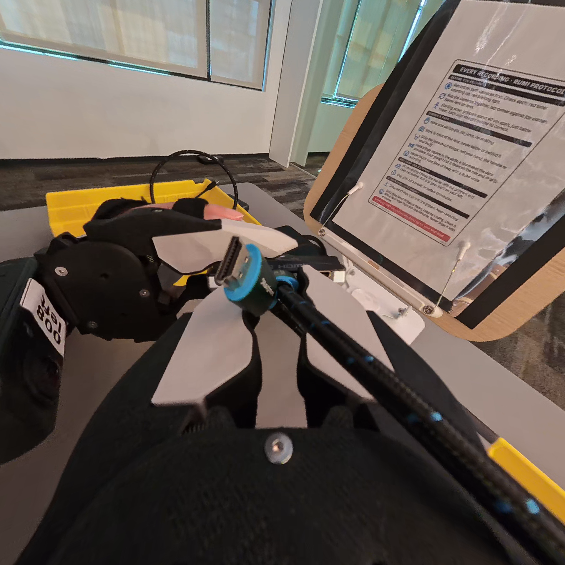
Measured in 3D, the distance from pixel 91,28 to pixel 454,550 is 303.4 cm.
Pixel 457,51 lies at a distance from pixel 149,149 of about 292.2 cm.
Comparing pixel 149,149 and pixel 516,285, the smaller distance from the camera belongs to pixel 516,285.
Measured from the camera, pixel 91,28 is 180.2 cm away.
Seen from the camera, of pixel 454,550 and pixel 457,51 the further one is pixel 457,51.
From the lens, pixel 262,448 is about 5.1 cm away.
Relative to the camera, pixel 182,94 sits at a depth of 237.4 cm.
